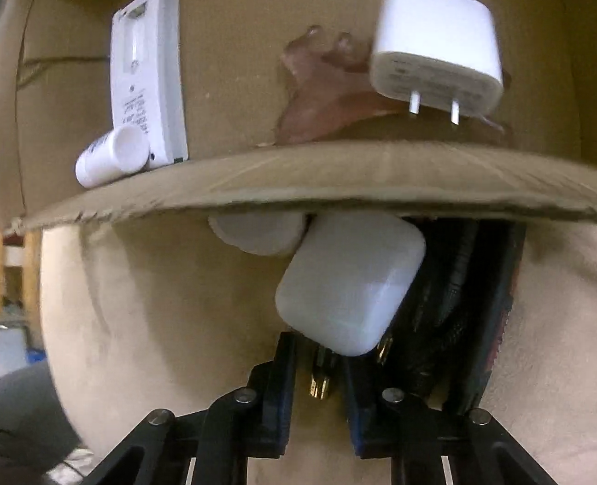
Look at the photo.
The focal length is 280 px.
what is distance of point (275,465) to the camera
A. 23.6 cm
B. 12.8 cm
B
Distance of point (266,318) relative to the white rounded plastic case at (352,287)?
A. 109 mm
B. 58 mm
B
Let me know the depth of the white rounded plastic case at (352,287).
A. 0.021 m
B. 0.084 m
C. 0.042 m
B
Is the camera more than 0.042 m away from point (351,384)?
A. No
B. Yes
B
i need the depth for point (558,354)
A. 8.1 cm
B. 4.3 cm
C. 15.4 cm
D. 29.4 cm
A
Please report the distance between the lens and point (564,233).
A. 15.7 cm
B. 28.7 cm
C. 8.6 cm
C
